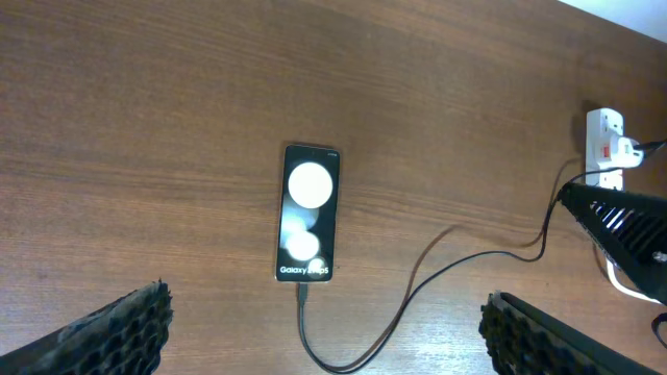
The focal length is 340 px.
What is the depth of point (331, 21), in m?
0.453
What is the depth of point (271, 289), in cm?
40.0
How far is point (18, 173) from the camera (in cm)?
33.0
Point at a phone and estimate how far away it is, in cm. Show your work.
Pixel: (309, 197)
Edge pixels: (303, 282), (312, 147)
Apparent size = sqrt((312 - 303)**2 + (282 - 147)**2) = 135 px
Actual size ~ 16.5 cm
Distance from the camera = focal length * actual size / apparent size = 340 * 16.5 / 135 = 41.6 cm
